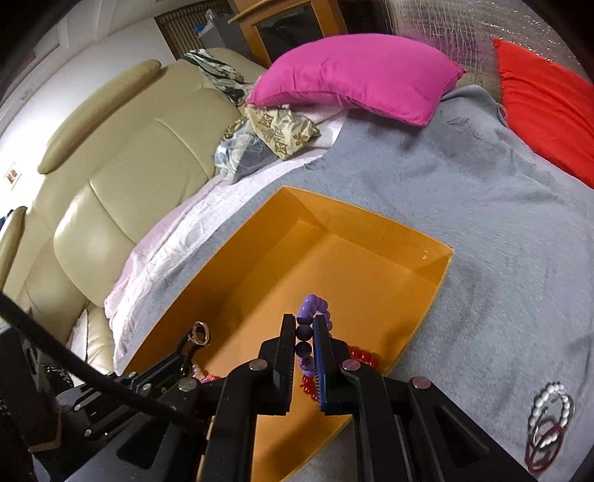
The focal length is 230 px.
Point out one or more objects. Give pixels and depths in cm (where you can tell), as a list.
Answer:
- orange open box (371, 267): 23.0 cm
- red bead bracelet (362, 353)
- grey blanket (482, 207): 22.7 cm
- purple bead bracelet (314, 307)

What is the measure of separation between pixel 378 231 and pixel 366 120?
0.946 ft

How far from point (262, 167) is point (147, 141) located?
0.316m

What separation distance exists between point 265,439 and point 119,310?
1.425 feet

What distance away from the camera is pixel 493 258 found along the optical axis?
0.612 ft

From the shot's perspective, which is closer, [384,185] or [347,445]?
[347,445]

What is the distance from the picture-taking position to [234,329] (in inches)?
9.44

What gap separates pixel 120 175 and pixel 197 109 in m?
0.269

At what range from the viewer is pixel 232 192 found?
0.436m

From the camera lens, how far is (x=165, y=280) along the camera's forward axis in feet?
1.076

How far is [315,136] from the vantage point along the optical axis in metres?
0.440

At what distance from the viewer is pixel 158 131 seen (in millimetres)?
426

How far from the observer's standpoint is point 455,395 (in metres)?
0.137

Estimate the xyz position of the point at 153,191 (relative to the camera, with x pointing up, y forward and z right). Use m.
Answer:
(0.164, 0.435, -0.343)

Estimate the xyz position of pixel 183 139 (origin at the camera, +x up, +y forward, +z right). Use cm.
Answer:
(30.4, 45.5, -29.1)

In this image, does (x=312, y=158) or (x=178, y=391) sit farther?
(x=312, y=158)

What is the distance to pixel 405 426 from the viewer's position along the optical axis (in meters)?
0.057

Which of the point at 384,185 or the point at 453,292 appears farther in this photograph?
the point at 384,185
